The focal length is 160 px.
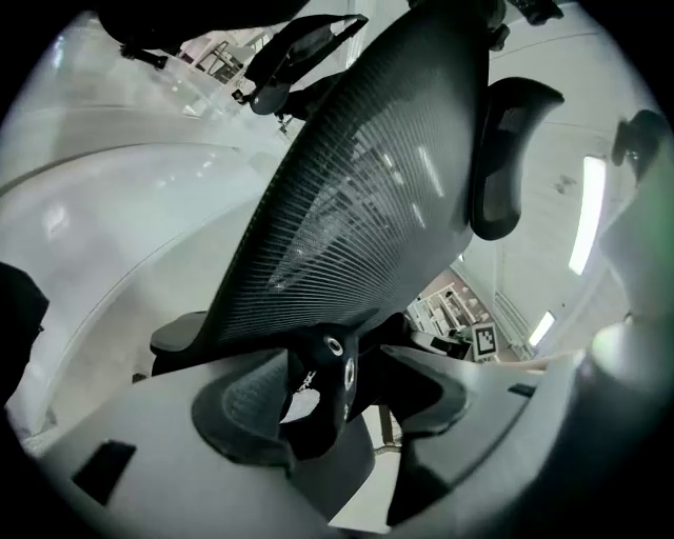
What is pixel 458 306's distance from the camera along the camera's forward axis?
154.14 inches

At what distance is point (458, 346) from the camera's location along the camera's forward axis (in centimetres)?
24.1

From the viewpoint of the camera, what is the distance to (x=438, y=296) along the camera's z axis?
4.496 metres

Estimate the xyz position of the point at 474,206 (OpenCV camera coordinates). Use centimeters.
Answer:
(28.8, -13.1, 25.7)

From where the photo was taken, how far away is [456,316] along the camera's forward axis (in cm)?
378.1

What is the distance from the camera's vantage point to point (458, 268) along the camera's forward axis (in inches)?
177.79

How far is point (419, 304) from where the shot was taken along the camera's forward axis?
467.5 centimetres

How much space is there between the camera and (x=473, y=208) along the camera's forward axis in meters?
0.264

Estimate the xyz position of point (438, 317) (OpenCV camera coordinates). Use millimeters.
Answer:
(2985, 1419, 4079)

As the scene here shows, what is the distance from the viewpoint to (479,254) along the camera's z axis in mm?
3307

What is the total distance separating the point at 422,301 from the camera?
4.688 m

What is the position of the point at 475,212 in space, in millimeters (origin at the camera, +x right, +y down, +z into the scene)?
(299, -123, 266)
